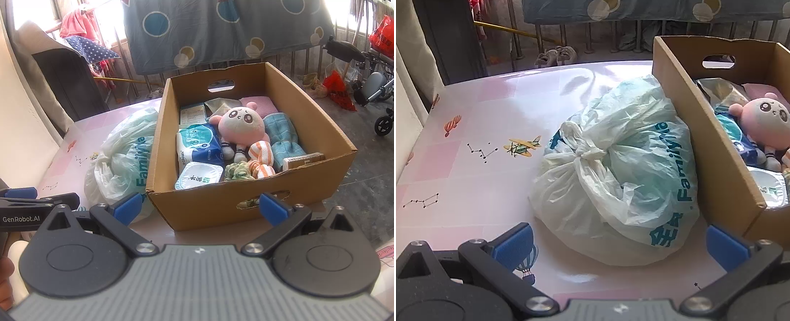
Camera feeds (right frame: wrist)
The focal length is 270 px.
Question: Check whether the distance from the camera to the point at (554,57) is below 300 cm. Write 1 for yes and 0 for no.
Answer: 1

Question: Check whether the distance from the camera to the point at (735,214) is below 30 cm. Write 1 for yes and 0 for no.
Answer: 1

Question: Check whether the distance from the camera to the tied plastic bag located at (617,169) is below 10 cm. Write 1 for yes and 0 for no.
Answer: 0

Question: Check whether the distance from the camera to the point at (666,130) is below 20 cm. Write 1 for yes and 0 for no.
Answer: 0

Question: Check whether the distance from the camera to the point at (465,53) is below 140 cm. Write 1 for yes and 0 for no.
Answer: 1

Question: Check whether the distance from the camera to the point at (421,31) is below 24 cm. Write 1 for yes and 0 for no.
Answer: 0

